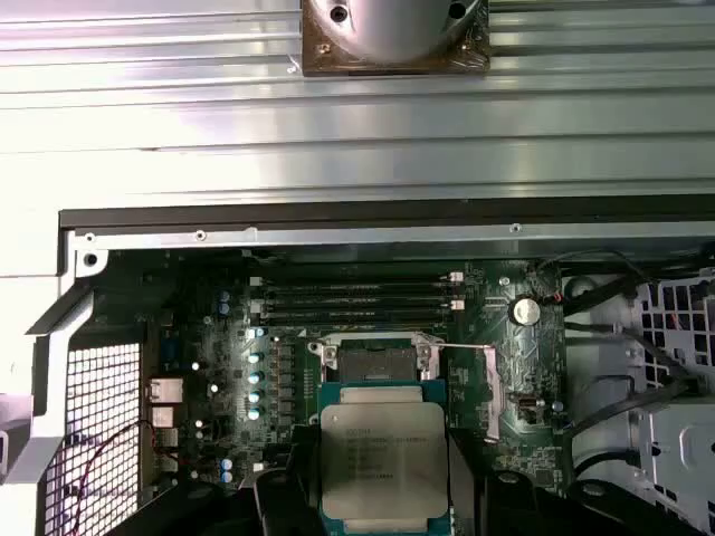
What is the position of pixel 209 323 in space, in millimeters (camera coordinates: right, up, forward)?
(-113, -38, 338)

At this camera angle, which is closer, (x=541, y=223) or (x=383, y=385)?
(x=383, y=385)

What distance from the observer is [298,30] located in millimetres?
383

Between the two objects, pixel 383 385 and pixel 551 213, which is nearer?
pixel 383 385

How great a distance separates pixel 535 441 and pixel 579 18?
35.3 cm

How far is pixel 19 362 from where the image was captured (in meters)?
0.205

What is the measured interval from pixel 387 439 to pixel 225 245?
0.350ft

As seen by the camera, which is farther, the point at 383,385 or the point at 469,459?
the point at 383,385

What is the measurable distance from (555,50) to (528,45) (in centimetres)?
2.3

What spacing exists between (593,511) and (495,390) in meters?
0.198

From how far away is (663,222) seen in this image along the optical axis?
0.626 ft

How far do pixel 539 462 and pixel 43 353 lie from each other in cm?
32.4

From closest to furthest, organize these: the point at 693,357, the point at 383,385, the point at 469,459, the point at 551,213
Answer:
the point at 469,459, the point at 383,385, the point at 551,213, the point at 693,357

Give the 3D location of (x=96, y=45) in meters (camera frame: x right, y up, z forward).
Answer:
(-0.230, 0.201, 0.384)

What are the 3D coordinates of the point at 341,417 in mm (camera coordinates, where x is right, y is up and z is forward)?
(-6, -50, 153)

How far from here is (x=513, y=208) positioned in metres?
0.192

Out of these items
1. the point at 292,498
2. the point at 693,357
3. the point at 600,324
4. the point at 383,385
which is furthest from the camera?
the point at 600,324

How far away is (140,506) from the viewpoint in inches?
11.66

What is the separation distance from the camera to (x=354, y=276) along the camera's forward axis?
1.114ft

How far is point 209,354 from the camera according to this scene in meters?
0.338

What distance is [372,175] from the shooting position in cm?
37.0

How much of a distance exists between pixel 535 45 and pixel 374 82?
14.2 cm

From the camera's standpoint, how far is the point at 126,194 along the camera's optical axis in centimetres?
37.4
